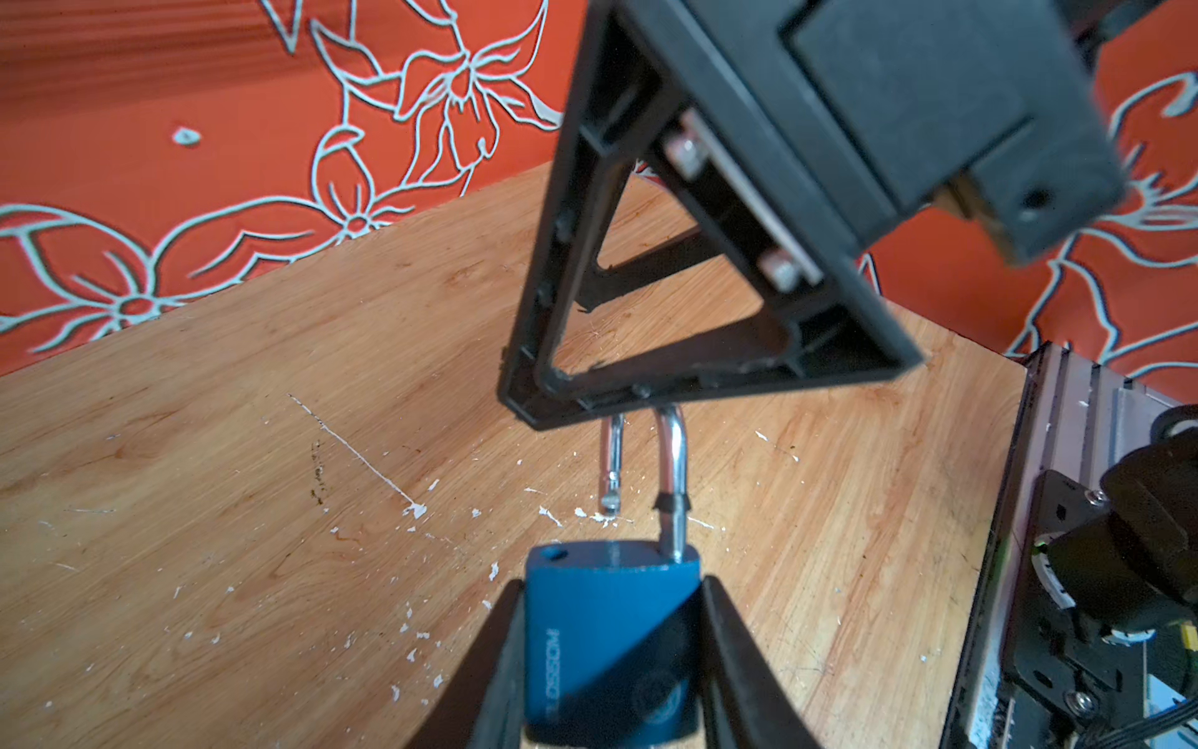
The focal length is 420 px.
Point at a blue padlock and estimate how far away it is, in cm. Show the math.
Position in the image: (609, 594)
Edge pixels: (526, 576), (700, 577)
Span in the image = √((700 - 526)² + (577 - 576)²) = 174 px
Physical span ≈ 3.6 cm
Distance from the camera = focal length · physical span / span in the image = 420 · 3.6 / 174 = 8.7 cm
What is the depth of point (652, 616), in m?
0.08
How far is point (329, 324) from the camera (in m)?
0.44
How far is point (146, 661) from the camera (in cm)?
25.4
